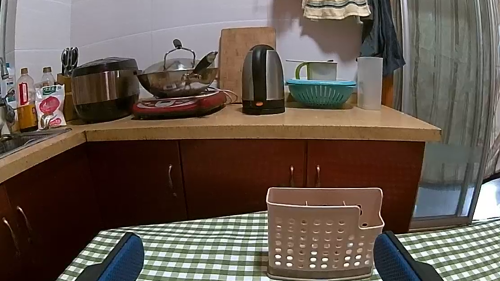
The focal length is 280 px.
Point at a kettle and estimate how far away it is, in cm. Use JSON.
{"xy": [263, 77], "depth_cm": 86.8}
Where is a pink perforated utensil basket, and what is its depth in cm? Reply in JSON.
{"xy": [323, 232], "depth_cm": 39.9}
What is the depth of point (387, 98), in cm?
120.7
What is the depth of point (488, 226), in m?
0.51
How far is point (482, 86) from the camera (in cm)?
127.9
